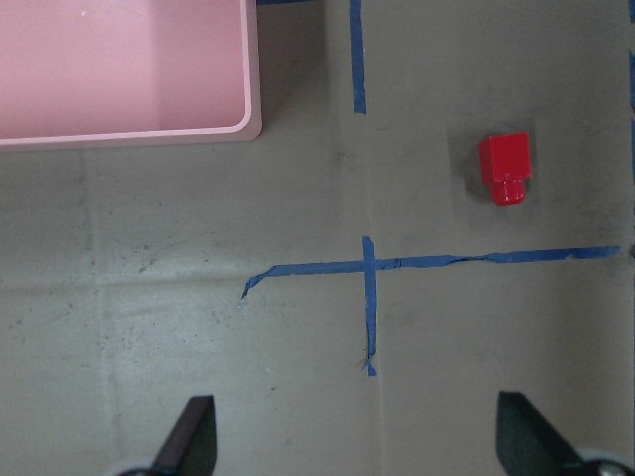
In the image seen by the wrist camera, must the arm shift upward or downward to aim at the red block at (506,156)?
Up
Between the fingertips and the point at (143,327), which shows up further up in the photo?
The point at (143,327)
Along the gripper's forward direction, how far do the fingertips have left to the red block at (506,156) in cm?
Approx. 22.5 cm
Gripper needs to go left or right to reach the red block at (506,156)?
Right
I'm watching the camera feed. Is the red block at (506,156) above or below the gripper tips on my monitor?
Above
